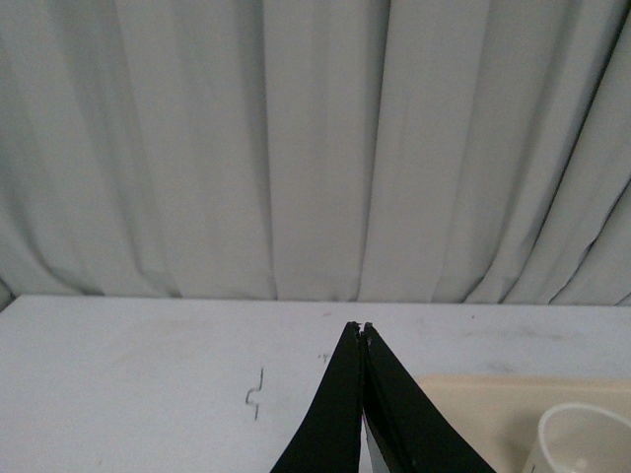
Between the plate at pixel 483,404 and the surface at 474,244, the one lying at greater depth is the surface at 474,244.
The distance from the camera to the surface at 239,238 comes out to 500 millimeters.
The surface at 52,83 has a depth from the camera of 391 millimeters.
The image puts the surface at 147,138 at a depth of 420 millimeters.
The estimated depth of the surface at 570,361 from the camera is 482 millimeters.
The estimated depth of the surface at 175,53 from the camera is 373 millimeters.
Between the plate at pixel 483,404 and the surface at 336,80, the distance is 375 millimeters.
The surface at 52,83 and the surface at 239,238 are 253 millimeters apart.
